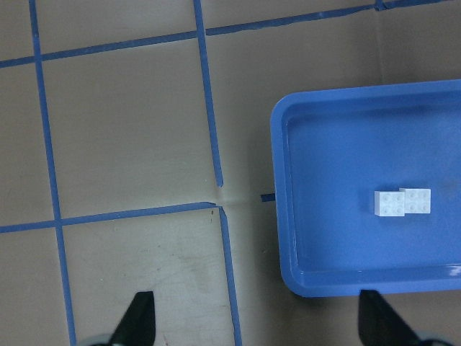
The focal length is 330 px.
How far should the end effector advance along its axis to be level with the tray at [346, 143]? Measure in centimeters.
30.6 centimeters
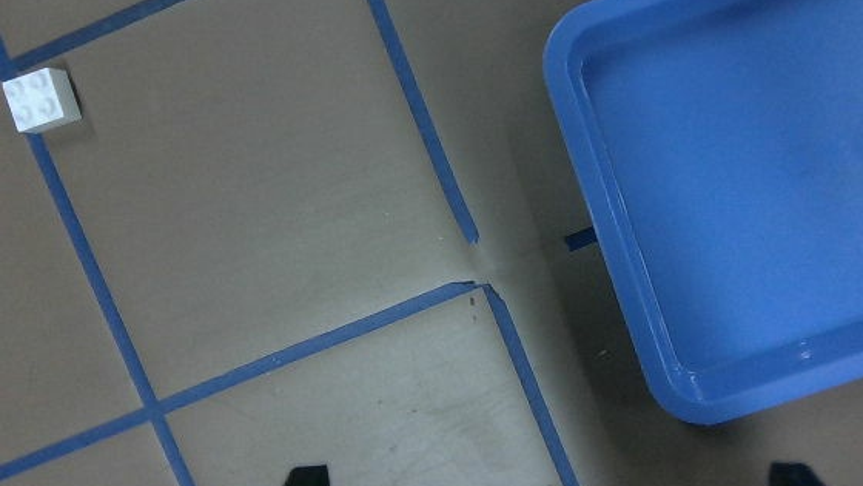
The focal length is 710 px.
How far should the end effector advance along its axis to be level with the tray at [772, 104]? Measure in centimeters.
29.3 centimeters
